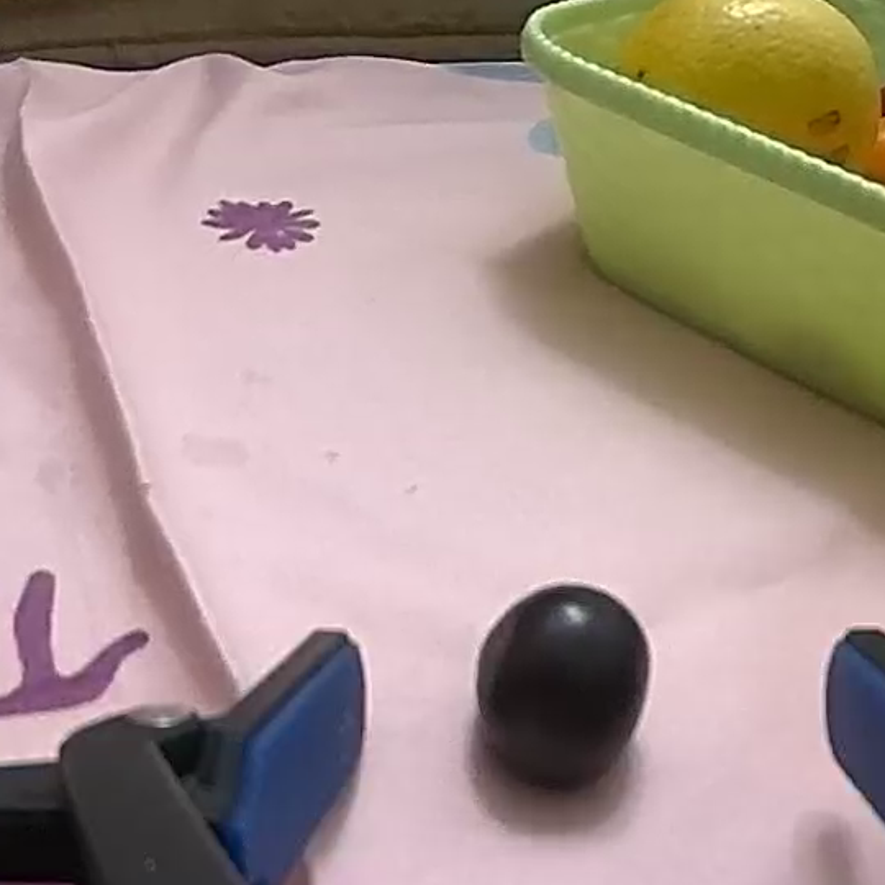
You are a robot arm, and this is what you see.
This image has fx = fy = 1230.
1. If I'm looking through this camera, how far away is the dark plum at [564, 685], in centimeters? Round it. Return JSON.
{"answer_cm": 15}
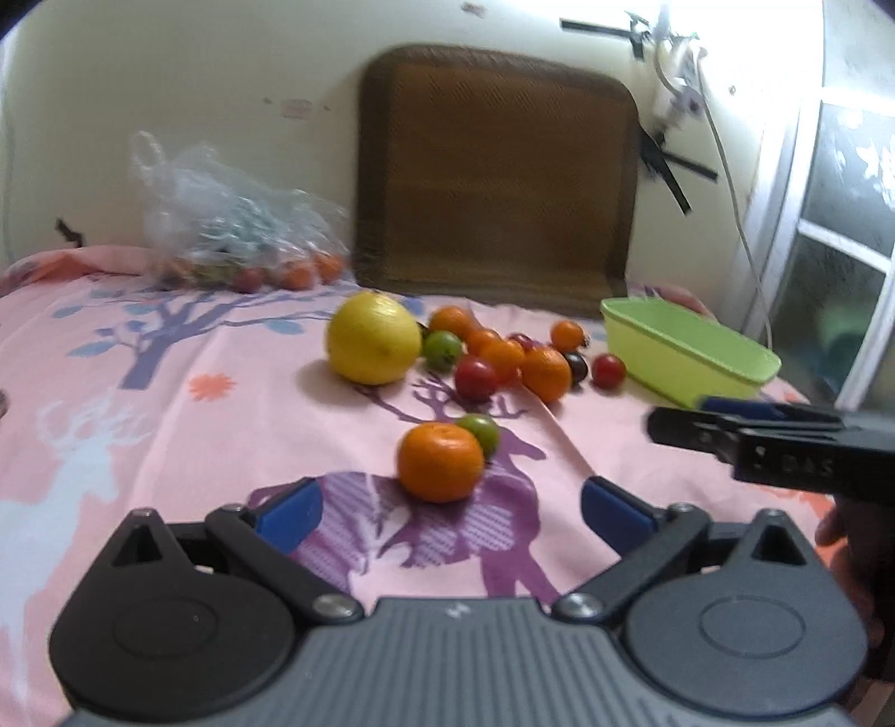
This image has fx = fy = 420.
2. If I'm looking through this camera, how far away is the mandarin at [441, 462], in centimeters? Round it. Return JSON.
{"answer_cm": 18}
